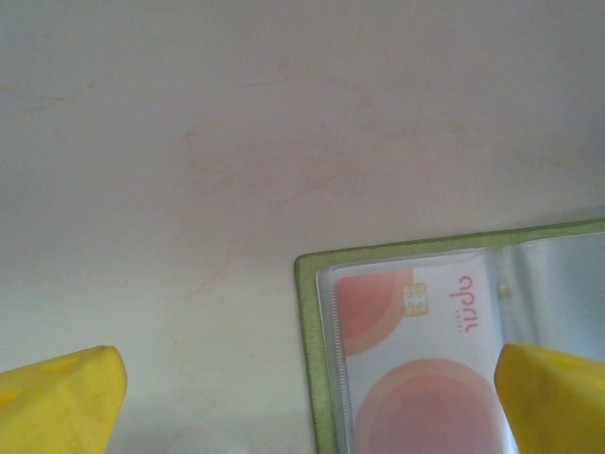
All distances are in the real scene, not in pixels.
Going straight from the spot at 168,131 to the spot at 320,322 covers 9 cm.
Looking through the camera, the spot at 28,42 is about 14 cm away.
The spot at 480,160 appears at a camera distance of 15 cm.
Of the pair the spot at 320,322 and the spot at 114,415, the one farther out is the spot at 320,322.
Taking depth into account, the spot at 480,160 and the spot at 529,235 are 4 cm apart.
The image puts the spot at 529,235 at a depth of 15 cm.
